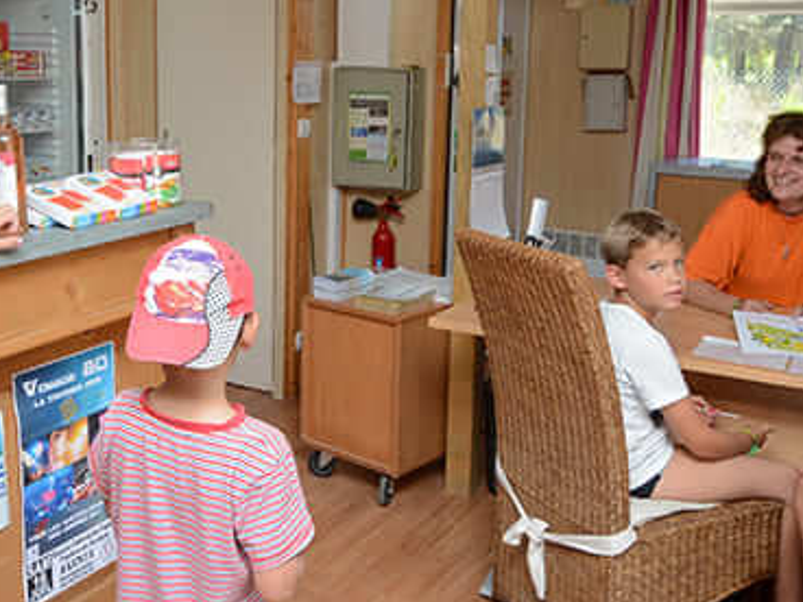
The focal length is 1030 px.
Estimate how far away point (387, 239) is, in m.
4.180
